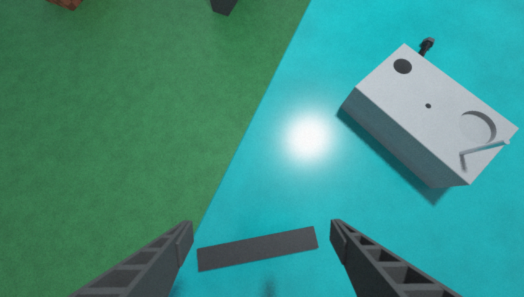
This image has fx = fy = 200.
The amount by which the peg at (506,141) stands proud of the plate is 1.4 in.
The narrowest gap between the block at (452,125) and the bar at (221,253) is 5.0 in.
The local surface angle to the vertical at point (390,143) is 0 deg.
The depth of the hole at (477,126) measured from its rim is 0.2 in.
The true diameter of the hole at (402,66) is 0.8 in.
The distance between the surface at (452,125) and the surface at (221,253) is 10.3 in.
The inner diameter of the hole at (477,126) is 1.4 in.
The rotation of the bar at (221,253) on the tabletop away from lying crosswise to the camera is 10 deg.
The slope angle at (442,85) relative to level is 0 deg.
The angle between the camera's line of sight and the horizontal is 74 deg.
